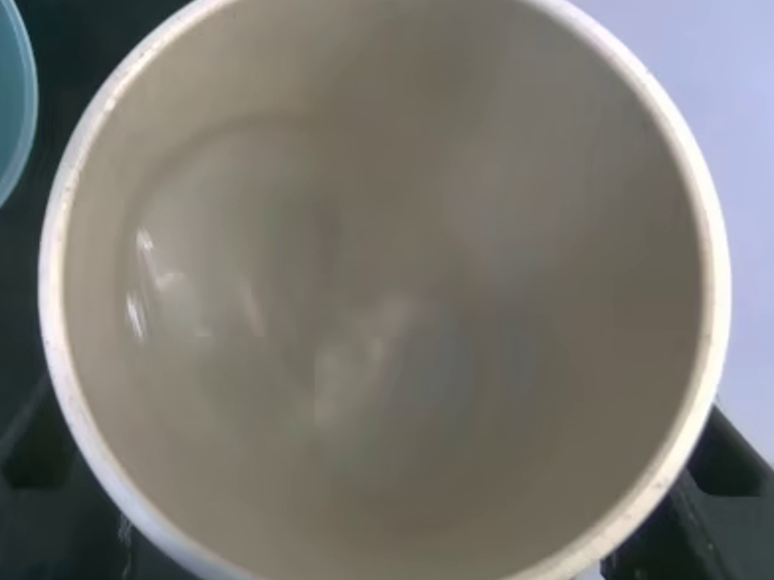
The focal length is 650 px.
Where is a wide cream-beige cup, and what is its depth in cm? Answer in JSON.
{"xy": [387, 282], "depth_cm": 12.4}
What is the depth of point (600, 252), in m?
0.091
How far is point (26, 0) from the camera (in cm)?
21.5
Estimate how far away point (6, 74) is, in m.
0.127
